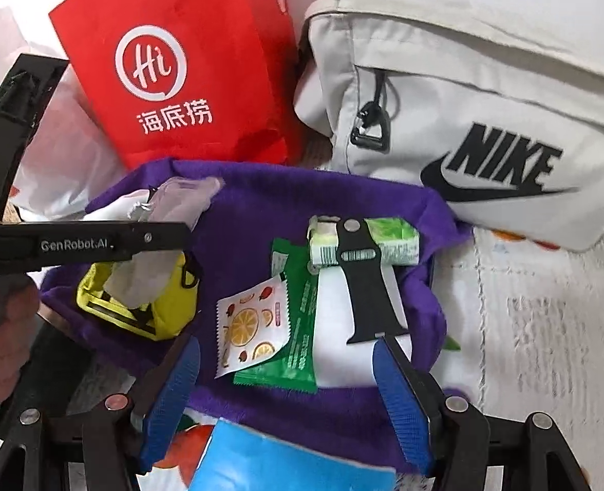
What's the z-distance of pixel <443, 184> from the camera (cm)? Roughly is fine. ~23 cm
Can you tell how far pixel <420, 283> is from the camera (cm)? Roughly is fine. ~19 cm
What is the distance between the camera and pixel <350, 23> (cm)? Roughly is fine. ~19 cm
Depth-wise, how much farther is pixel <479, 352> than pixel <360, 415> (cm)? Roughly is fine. ~3 cm
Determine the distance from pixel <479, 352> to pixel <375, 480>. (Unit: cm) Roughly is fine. ~12 cm
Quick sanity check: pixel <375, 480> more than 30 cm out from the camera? nope
